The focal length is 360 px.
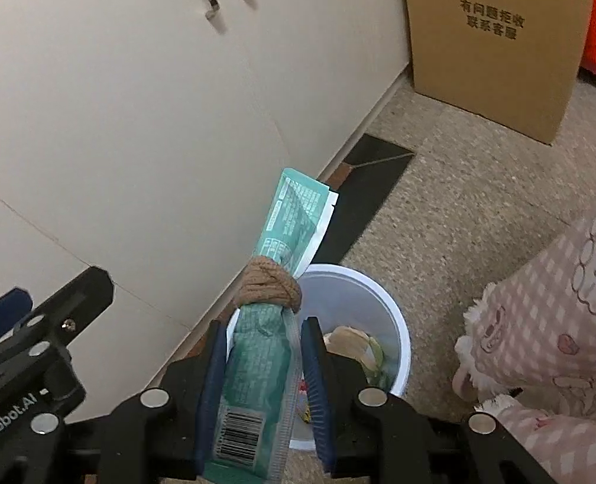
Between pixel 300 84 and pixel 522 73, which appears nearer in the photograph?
pixel 300 84

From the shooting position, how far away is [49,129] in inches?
12.27

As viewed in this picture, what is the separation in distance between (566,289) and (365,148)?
2.398 ft

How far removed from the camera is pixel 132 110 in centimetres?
38.7

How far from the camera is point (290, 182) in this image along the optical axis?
0.535ft

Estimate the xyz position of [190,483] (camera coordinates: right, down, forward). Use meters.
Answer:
(-0.208, 0.501, 0.607)

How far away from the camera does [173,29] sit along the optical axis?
0.372 metres

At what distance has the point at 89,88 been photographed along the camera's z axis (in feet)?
1.076

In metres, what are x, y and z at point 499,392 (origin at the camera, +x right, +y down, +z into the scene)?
(0.267, 0.194, 0.395)

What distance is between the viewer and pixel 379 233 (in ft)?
2.578

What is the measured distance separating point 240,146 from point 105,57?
0.904ft

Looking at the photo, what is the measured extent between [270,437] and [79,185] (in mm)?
394

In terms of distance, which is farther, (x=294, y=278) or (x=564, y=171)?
(x=564, y=171)

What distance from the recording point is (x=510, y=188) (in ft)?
2.462

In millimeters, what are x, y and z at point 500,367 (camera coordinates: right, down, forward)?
(237, 143, 357)

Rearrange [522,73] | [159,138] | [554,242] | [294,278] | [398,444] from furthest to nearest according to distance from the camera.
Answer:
[522,73] > [159,138] > [554,242] > [294,278] > [398,444]

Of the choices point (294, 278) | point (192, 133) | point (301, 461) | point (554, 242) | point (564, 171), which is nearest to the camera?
point (294, 278)

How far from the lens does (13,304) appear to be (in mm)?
153

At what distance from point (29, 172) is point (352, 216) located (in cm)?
65.6

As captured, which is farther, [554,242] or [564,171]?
[564,171]

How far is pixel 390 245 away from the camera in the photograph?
2.511 ft

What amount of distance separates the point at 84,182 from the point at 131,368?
38.0cm

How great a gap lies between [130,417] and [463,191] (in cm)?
84.0
